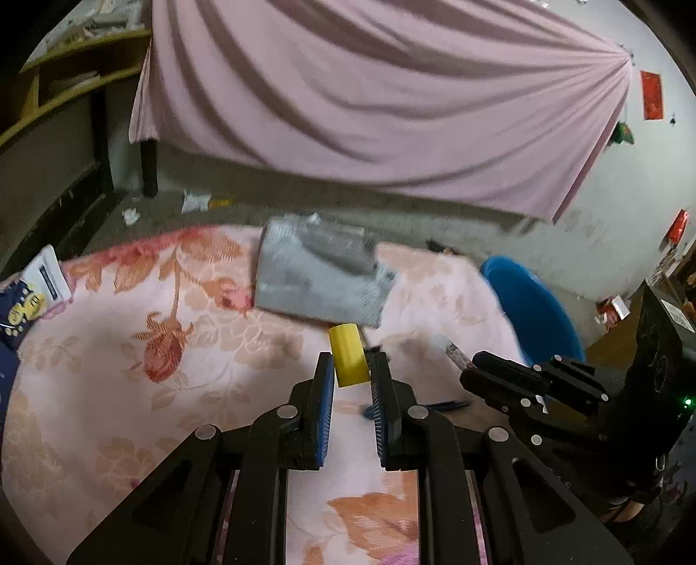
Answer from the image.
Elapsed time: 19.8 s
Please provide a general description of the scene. A black gripper holds a small block above a surface covered with a floral cloth, on which a grey piece of fabric and several small items lie. A large sheet of fabric hangs in the background, with a wooden shelf to the left and a blue container to the right.
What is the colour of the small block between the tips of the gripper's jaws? The block is yellow.
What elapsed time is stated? 19.8 s
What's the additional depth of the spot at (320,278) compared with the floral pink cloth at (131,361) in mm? about 58 millimetres
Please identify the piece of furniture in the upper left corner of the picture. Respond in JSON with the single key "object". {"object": "wooden shelf"}
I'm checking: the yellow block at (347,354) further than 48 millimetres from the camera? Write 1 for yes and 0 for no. 1
